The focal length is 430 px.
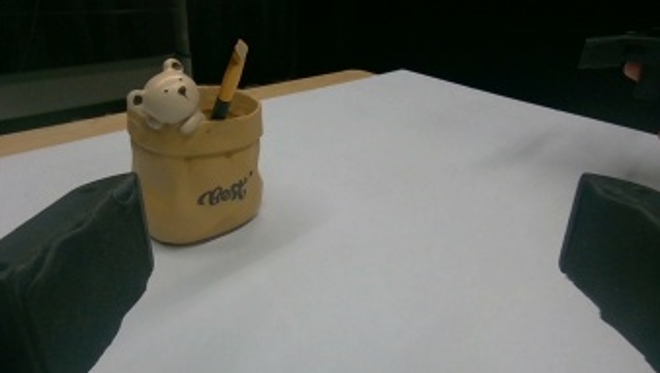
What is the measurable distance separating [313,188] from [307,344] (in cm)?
15.6

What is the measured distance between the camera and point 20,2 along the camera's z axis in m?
1.524

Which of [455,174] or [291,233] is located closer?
[291,233]

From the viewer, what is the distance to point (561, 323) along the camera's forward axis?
22.8 cm

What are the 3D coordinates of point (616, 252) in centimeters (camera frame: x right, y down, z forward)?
(5.2, 1.2, 7.7)

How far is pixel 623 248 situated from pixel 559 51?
1115mm

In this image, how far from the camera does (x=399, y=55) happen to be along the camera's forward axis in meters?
1.436

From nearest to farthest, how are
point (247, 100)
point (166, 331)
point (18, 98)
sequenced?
1. point (166, 331)
2. point (247, 100)
3. point (18, 98)

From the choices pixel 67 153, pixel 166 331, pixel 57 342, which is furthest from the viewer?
pixel 67 153

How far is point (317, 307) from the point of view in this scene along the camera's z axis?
8.82 inches

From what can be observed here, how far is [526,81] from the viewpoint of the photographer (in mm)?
1100

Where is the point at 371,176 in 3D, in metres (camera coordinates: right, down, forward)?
(0.036, -0.008, 0.366)

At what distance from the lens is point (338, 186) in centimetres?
34.5

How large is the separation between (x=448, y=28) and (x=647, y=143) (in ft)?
2.840

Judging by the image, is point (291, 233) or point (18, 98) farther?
point (18, 98)

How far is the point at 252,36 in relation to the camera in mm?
2564

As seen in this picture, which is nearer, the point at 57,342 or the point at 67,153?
the point at 57,342

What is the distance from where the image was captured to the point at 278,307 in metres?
0.222

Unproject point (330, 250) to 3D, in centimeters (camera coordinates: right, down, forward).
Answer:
(0.1, 4.1, 26.9)

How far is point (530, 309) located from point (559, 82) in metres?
0.968

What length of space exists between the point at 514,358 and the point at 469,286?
5.2 centimetres

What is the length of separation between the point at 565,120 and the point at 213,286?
0.506m

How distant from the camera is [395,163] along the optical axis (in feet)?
1.291
